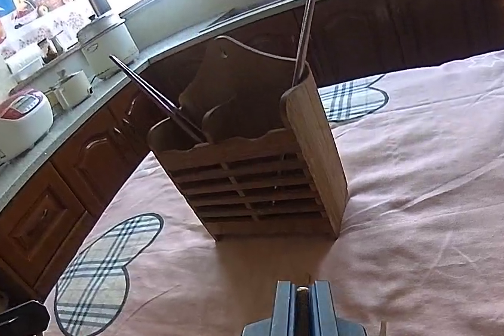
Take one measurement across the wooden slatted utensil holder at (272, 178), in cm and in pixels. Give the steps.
Real size: about 16.7 cm
Opposite edges: (245, 46), (249, 235)
Size in pixels = sqrt((249 - 245)^2 + (235 - 46)^2) = 189 px
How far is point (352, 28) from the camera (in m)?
1.174
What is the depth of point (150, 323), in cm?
30.0
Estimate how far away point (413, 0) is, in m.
1.061
